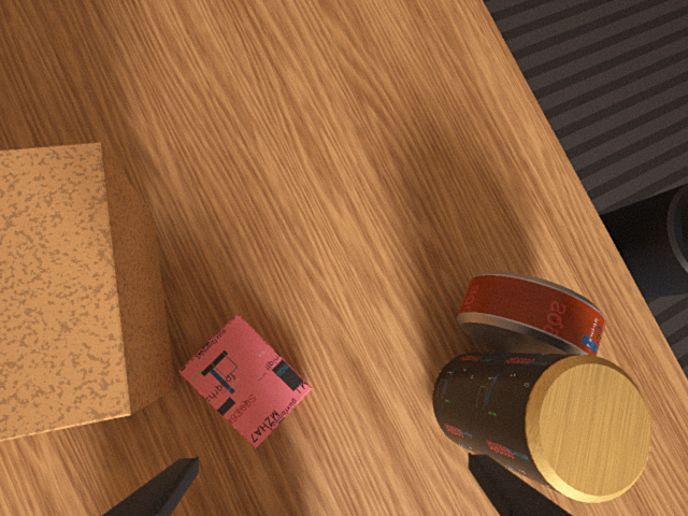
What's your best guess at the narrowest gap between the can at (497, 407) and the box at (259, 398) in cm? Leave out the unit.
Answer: 8.5
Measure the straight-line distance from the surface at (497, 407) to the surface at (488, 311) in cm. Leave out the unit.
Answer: 6.0
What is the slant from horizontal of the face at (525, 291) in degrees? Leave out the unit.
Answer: 38
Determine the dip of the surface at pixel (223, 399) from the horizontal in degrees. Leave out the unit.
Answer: 0
